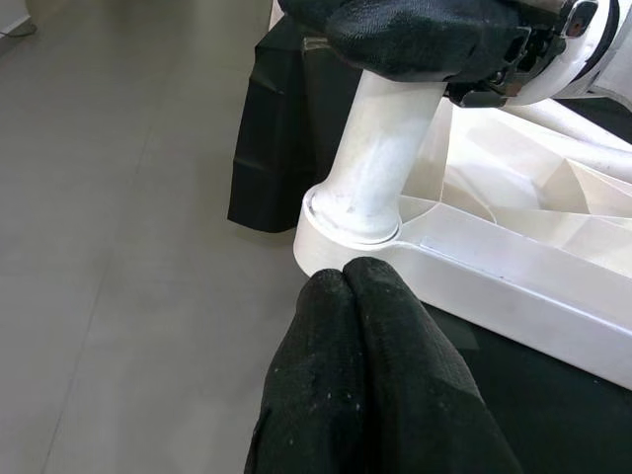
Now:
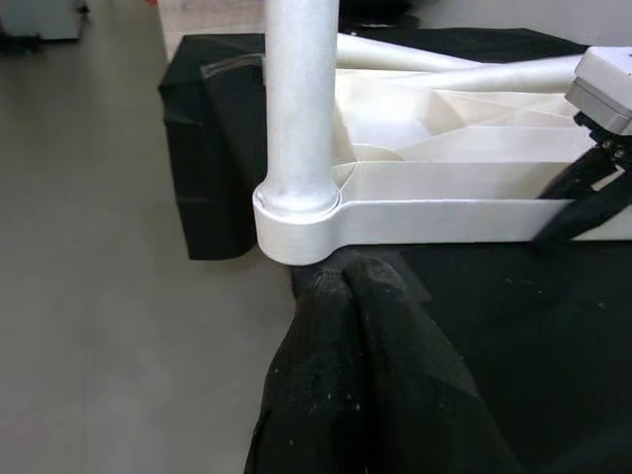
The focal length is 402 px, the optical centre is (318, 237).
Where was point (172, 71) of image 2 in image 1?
[270, 36]
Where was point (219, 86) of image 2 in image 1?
[317, 63]
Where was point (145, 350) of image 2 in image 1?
[161, 291]
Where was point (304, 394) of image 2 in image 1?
on the gripper
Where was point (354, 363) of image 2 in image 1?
on the gripper
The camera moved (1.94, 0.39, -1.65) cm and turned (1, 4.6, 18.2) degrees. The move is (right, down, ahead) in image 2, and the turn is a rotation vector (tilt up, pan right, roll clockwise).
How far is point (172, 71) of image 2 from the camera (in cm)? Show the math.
In image 1: (270, 36)
Lens distortion: small
With the camera's turn undone = (270, 36) rotated by (-1, -4.6, -18.2) degrees = (178, 71)
Disparity in x = 178 - 172 = 6 px, too small to triangulate
Depth ≈ 72.3 cm
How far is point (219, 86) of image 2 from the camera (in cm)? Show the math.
In image 1: (317, 63)
Lens distortion: small
With the camera's turn undone = (317, 63) rotated by (-1, -4.6, -18.2) degrees = (232, 84)
Disparity in x = 232 - 219 = 13 px
Pixels from centre = 232 - 318 = -86 px
Depth = (focal length * move right - pixels from centre * move ahead) / disparity = (402 * 1.94 - (-86) * (-1.65)) / 13 = (779.88 - 141.9) / 13 = 637.98 / 13 = 49.1 cm
